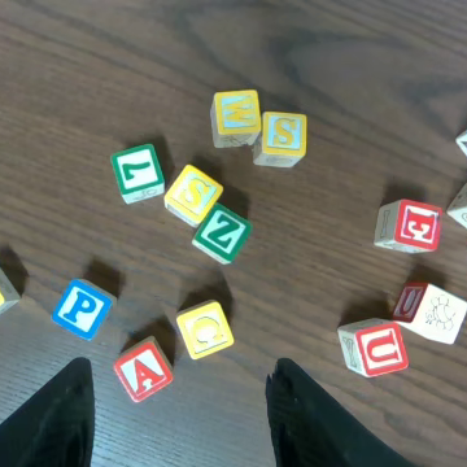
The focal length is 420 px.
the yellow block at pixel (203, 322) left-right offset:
Right by 1.6 centimeters
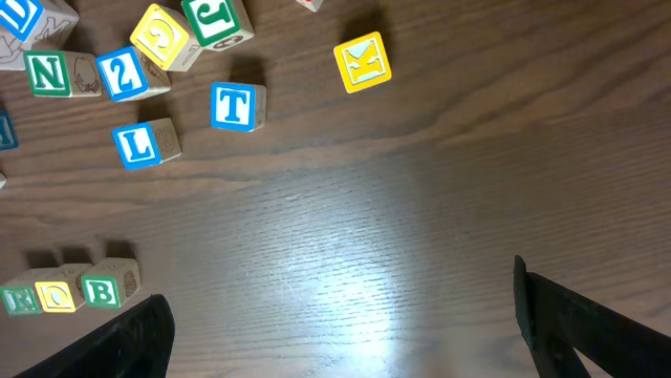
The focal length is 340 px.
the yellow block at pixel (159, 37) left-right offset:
Left by 11.3 centimeters
